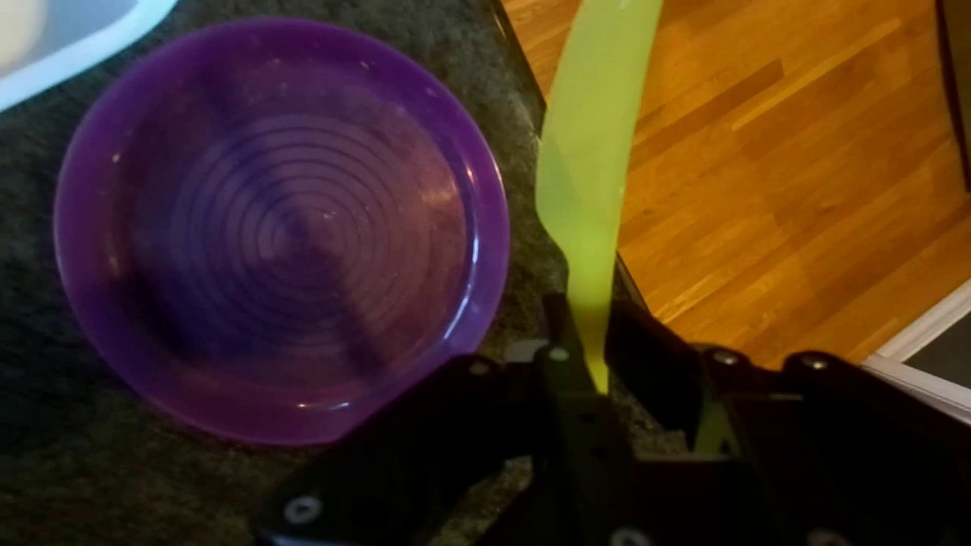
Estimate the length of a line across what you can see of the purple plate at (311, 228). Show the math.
Physical span ≈ 19.3 cm
Edges: (92, 344), (460, 105)
Apparent span = sqrt((460 - 92)^2 + (344 - 105)^2) = 439 px
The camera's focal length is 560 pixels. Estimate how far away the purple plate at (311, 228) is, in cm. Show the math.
Distance = focal length * physical span / apparent span = 560 * 19.3 / 439 = 24.6 cm
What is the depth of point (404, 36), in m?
0.260
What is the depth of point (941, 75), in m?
1.358
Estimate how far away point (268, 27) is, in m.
0.234
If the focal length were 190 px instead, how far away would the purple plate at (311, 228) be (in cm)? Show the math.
Distance = focal length * physical span / apparent span = 190 * 19.3 / 439 = 8.4 cm
